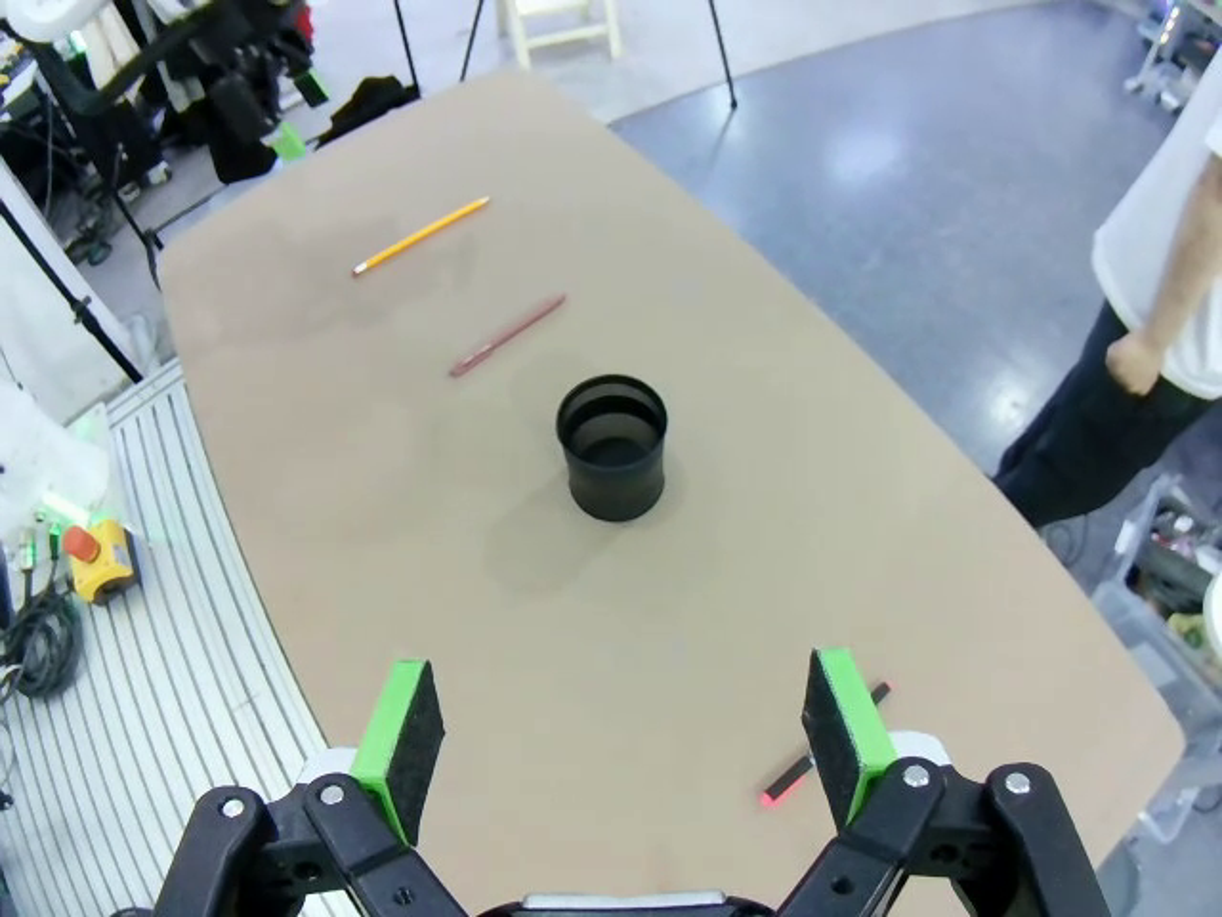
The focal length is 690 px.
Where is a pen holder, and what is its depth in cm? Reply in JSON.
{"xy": [613, 419], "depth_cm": 55.9}
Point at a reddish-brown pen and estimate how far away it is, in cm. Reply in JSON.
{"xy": [548, 306], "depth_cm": 69.1}
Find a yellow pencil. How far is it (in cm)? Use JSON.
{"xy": [464, 211], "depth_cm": 75.9}
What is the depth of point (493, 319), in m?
0.69
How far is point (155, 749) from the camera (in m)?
0.62
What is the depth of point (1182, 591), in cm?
122.1
